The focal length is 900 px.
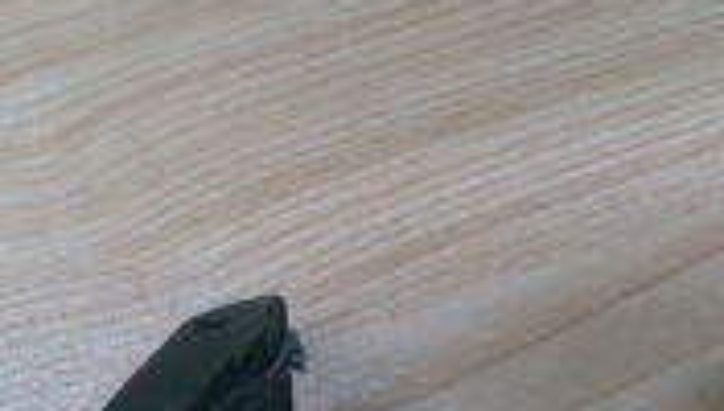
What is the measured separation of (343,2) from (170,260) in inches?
2.15

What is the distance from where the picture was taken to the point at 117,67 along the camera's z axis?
149mm

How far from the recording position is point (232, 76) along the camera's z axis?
0.479 feet

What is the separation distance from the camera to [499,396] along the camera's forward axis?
0.11 m

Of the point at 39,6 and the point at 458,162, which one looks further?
the point at 39,6

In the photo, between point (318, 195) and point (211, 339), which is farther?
point (318, 195)

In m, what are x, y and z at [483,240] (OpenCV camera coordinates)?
(0.017, 0.005, 0.123)

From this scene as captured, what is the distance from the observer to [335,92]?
0.466 ft

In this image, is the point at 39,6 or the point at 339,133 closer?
the point at 339,133

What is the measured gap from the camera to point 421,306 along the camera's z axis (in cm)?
11.8

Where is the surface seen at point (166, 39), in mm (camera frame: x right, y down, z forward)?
(-31, -26, 152)

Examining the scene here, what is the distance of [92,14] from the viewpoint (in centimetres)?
15.7

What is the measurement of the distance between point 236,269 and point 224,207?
0.01m

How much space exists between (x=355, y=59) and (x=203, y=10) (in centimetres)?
2.8

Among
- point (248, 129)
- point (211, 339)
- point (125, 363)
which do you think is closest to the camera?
point (211, 339)

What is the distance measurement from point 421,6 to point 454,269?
0.169ft

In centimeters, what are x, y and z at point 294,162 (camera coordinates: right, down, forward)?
(-0.9, -0.6, 13.5)

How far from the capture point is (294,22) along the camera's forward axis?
15.2 centimetres

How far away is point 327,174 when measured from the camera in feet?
0.43

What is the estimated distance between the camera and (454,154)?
133 mm

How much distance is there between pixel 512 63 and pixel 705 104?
1.20 inches

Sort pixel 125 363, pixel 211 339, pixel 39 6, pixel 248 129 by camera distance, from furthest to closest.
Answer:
pixel 39 6
pixel 248 129
pixel 125 363
pixel 211 339

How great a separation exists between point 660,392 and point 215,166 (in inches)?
2.79
